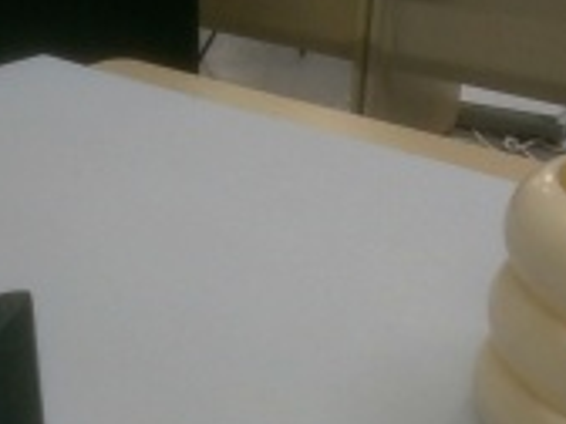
How far off is point (1,176) from whoever took this picture (inches)?
Approx. 18.3 inches
Depth of point (183,260) from the viewer (inches)?
Approx. 15.1 inches
Which one is closer to the lens, point (8,31) or point (163,183), in this image?
Point (163,183)
